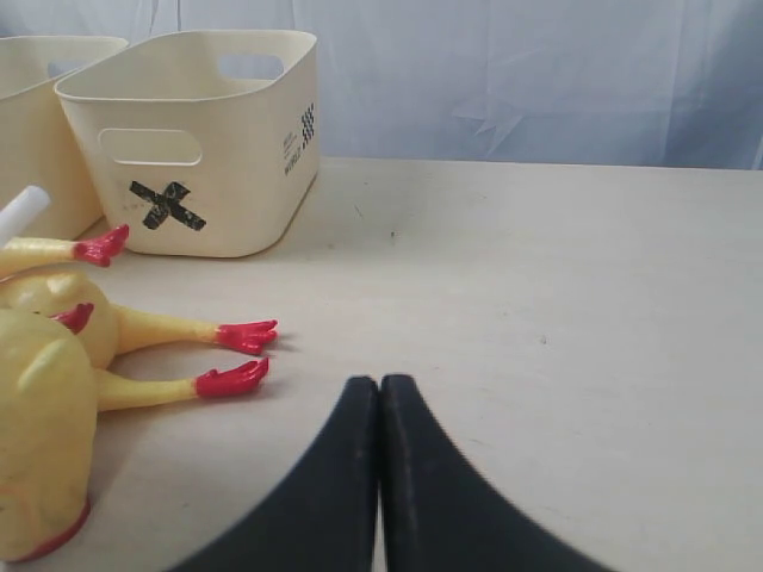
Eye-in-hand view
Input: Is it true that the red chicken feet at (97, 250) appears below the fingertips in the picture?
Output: No.
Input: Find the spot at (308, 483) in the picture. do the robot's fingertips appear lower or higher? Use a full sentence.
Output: In the picture, the robot's fingertips appear higher than the spot at (308, 483).
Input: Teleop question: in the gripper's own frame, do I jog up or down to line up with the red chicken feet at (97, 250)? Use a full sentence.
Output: In the end effector's frame, pointing straight at the red chicken feet at (97, 250) requires the gripper to move down.
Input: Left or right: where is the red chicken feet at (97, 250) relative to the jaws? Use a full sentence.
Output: For alignment with the red chicken feet at (97, 250), the direction of travel is left.
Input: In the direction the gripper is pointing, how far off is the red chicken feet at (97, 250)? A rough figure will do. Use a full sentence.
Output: For the fingertips to be even with the red chicken feet at (97, 250), the arm must advance 0.21 meters.
